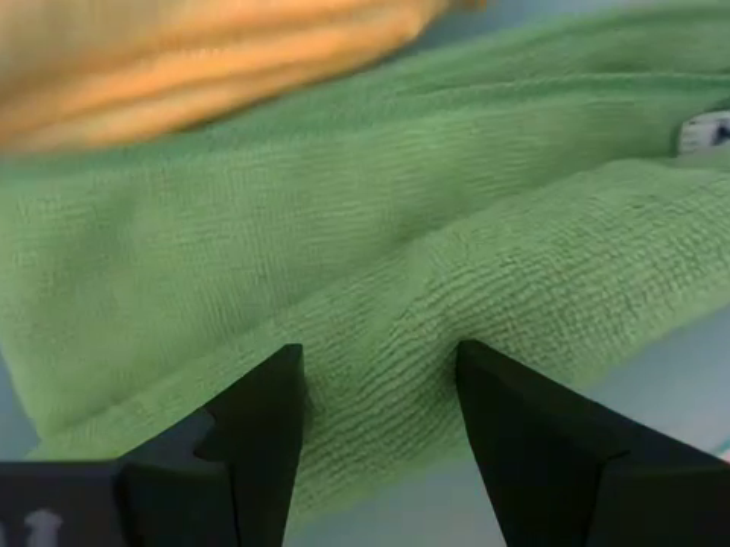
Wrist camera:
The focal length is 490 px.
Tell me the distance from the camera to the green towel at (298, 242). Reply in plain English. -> I'd estimate 5.3 inches.
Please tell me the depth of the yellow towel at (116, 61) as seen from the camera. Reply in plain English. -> Around 4.6 inches.
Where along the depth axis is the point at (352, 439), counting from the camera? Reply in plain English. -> 4.1 inches or so.
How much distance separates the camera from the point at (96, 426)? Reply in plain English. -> Looks like 4.8 inches.
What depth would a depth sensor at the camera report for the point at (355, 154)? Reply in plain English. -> The camera is 5.3 inches from the point at (355, 154).
